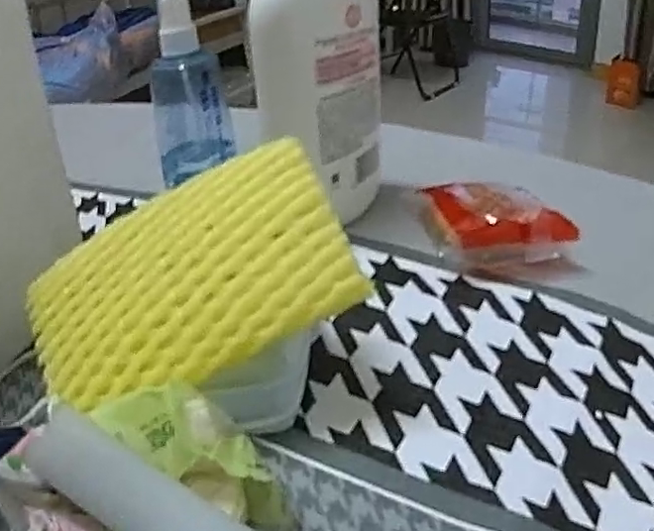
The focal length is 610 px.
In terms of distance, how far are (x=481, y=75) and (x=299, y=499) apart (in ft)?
10.90

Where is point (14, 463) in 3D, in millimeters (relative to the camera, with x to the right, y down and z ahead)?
(-97, 55, 162)

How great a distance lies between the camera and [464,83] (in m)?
3.05

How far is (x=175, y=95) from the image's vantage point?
1.129ft

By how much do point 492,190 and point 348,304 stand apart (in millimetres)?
151

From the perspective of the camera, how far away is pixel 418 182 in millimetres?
357

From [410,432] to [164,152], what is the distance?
248 millimetres

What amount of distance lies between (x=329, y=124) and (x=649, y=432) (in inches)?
7.51

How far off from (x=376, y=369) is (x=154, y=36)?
76.06 inches

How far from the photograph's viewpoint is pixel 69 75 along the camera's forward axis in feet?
4.78

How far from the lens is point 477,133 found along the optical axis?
242.6cm

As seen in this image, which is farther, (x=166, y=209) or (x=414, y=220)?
(x=414, y=220)

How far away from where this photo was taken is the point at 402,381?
0.728 feet

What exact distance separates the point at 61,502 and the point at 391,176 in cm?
26.6

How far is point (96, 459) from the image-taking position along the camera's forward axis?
0.15m

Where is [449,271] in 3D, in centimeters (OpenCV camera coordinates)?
(5.6, 0.2, 28.0)

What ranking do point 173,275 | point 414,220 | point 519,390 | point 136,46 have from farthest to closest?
point 136,46, point 414,220, point 519,390, point 173,275

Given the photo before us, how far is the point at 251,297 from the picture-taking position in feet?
0.59

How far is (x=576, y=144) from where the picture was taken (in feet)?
7.77

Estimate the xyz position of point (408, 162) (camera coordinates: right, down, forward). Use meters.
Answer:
(0.051, -0.066, 0.382)

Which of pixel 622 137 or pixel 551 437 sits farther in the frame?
pixel 622 137

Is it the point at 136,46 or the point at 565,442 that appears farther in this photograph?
the point at 136,46

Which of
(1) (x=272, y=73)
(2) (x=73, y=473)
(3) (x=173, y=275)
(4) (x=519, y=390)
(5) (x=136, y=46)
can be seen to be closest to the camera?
(2) (x=73, y=473)
